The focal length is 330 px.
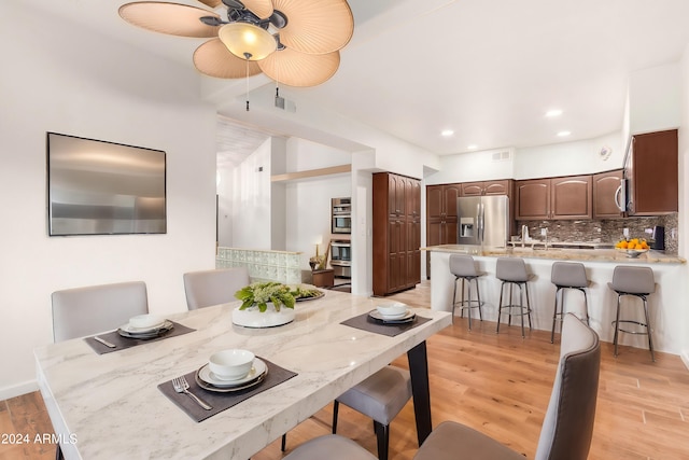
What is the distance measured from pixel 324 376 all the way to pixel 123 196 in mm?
2671

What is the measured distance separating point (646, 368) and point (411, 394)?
2.60m

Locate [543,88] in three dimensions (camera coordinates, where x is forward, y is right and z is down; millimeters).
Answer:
(3650, 2203, -1564)

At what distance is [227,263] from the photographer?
22.2 ft

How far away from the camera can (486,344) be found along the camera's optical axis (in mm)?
3422

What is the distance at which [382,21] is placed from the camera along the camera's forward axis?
6.57 ft

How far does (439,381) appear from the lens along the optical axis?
260 centimetres

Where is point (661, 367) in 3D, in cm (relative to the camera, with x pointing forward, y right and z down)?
(287, 276, 120)

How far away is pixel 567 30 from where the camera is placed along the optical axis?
2.59 meters

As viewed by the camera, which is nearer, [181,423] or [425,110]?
[181,423]

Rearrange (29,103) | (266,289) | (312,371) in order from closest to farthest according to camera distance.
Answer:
(312,371) → (266,289) → (29,103)

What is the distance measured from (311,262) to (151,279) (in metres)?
4.25

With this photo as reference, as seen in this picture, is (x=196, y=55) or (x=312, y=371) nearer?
(x=312, y=371)

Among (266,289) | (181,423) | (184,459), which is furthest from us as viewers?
(266,289)

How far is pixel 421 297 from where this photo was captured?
5.61 meters

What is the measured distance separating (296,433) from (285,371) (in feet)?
3.85

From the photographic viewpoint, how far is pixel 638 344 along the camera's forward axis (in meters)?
3.36

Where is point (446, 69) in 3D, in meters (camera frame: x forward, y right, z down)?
(3.23, 1.00, -1.58)

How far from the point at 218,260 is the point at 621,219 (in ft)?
24.9

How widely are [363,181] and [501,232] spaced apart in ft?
9.03

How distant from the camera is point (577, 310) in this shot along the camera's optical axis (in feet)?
12.0

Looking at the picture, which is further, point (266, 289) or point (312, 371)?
point (266, 289)

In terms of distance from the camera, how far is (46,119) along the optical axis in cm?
246
